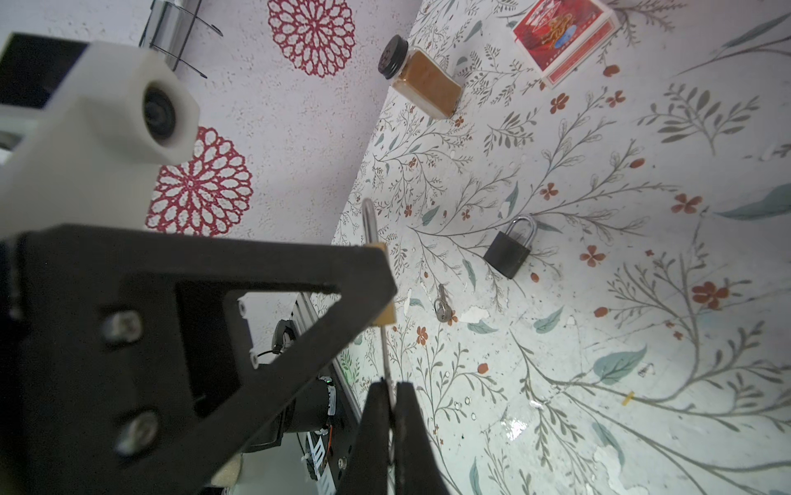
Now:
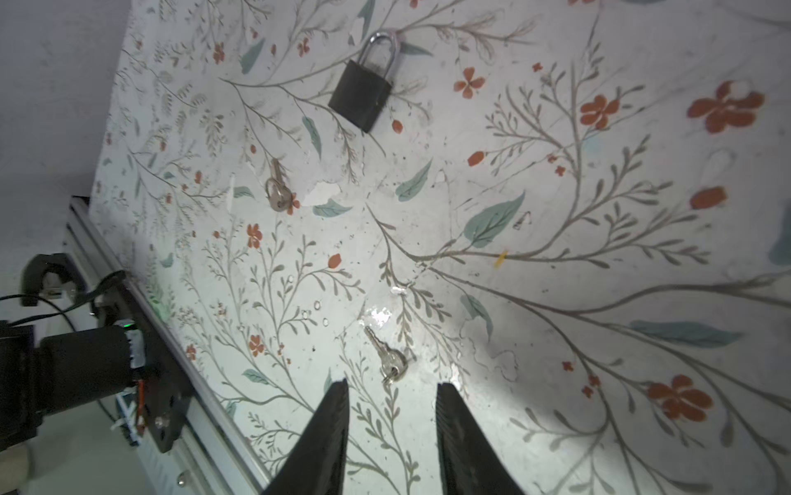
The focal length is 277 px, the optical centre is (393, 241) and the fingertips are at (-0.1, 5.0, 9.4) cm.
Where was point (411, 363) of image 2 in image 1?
[548, 472]
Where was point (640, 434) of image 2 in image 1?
out of view
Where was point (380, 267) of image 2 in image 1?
[521, 382]
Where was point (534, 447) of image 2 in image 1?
out of view
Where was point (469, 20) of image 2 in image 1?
[590, 213]
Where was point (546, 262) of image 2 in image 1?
[672, 411]
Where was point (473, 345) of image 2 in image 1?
[606, 471]
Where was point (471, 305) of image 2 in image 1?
[603, 433]
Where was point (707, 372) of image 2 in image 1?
out of view
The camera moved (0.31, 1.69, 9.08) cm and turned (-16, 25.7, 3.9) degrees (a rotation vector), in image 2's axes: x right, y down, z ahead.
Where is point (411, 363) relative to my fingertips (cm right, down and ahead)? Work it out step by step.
Same point in image 1: (548, 472)
Lens distortion: small, but non-square pixels can throw off triangulation
Depth by eye: about 14.8 cm
Right of the camera: about 1.0 cm
Down from the camera: about 6.1 cm
Offset = (right, down, depth) - fingertips = (1.0, 6.1, 14.8) - (-0.1, 5.0, 9.4) = (1.1, 1.1, 5.4) cm
Would the fingertips close on that exact spot? no
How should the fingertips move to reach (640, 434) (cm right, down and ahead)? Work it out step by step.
Same point in image 1: out of view, so can't triangulate
Depth by eye: about 10.3 cm
Right of the camera: about 9.2 cm
Down from the camera: about 6.8 cm
Offset = (right, down, depth) - fingertips = (9.2, 6.8, 10.3) - (-0.1, 5.0, 9.4) = (9.3, 1.8, 0.9) cm
Would the fingertips close on that exact spot? no
